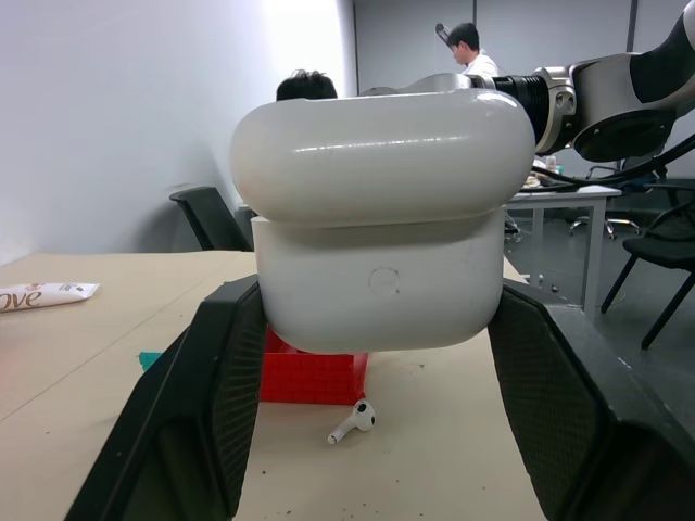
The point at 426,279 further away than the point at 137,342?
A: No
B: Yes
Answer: A
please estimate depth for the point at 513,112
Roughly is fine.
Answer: 3 in
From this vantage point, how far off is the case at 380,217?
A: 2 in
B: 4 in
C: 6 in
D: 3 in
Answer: D
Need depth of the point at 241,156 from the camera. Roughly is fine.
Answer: 3 in
